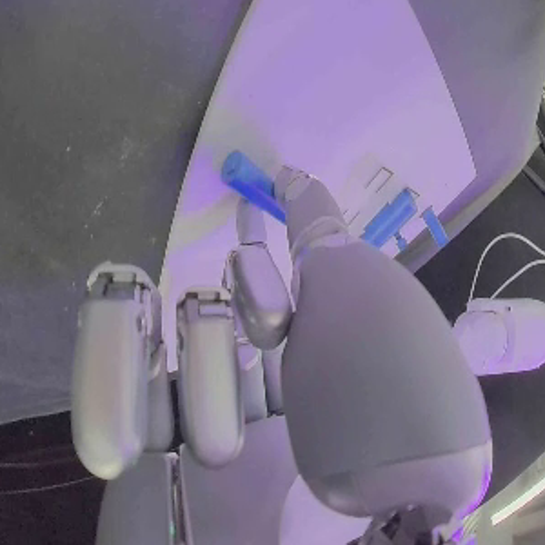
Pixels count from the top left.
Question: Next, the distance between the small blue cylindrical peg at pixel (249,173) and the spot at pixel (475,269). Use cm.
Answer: 80.3 centimeters

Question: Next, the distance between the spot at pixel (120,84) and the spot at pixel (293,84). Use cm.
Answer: 6.9 centimeters

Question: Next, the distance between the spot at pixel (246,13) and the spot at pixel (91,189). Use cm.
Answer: 8.7 centimeters

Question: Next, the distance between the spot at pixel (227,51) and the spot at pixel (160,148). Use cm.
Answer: 4.3 centimeters

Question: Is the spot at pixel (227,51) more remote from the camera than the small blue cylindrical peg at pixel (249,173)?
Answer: no

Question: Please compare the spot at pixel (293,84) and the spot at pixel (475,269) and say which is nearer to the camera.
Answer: the spot at pixel (293,84)

